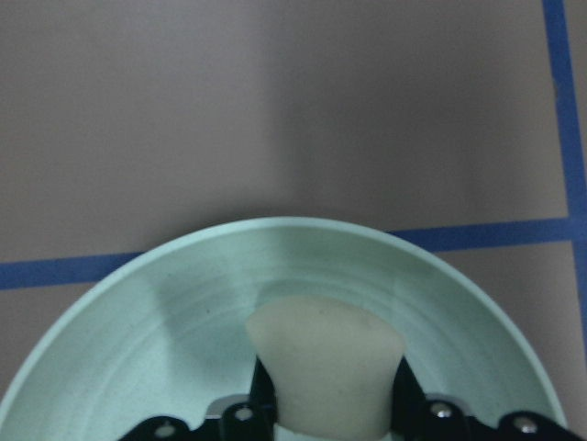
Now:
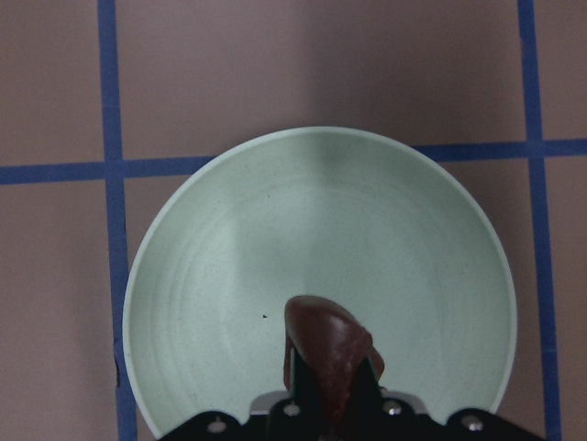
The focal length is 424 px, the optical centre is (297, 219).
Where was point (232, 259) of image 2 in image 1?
[155, 408]
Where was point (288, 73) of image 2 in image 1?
[235, 131]
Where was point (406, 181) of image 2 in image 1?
[407, 287]
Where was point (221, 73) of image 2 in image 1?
[139, 134]
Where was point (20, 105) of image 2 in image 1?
out of view
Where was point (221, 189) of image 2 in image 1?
[132, 311]
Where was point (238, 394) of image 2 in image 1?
out of view
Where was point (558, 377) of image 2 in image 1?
out of view
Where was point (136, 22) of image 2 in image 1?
[15, 65]
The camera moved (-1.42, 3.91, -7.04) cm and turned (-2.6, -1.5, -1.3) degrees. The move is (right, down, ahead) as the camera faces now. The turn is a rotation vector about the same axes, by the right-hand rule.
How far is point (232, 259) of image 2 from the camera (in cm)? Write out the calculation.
In image 1: (155, 408)
Lens distortion: small
Without the rotation = (155, 408) rotated by (2.6, 1.5, 1.3) degrees = (166, 381)
Parallax in y = 381 - 259 = 122 px
Pixels from centre = 381 - 219 = 162 px
Depth = (focal length · move down - pixels from centre · move ahead) / parallax = (424 · 3.91 - 162 · (-7.04)) / 122 = (1657.84 - (-1140.48)) / 122 = 2798.32 / 122 = 22.9 cm
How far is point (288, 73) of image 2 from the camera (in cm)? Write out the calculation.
In image 1: (235, 131)
Lens distortion: small
Without the rotation = (235, 131) rotated by (2.6, 1.5, 1.3) degrees = (248, 110)
Parallax in x = 248 - 288 = -40 px
Pixels from centre = 248 - 297 = -49 px
Depth = (focal length · move right - pixels from centre · move ahead) / parallax = (424 · (-1.42) - (-49) · (-7.04)) / (-40) = (-602.08 - 344.96) / (-40) = -947.04 / (-40) = 23.7 cm
